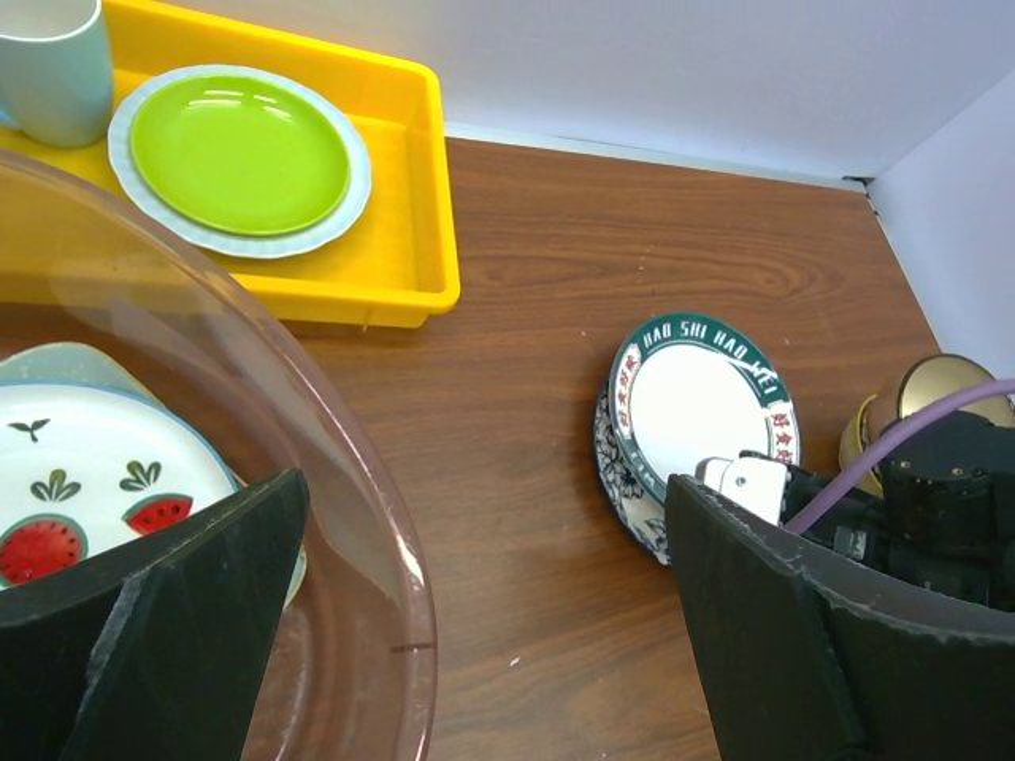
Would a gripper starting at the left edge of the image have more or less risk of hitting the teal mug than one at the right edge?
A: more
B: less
A: more
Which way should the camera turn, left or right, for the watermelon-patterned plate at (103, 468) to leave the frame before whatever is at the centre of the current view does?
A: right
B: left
A: right
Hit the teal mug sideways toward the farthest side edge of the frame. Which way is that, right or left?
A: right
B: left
A: right
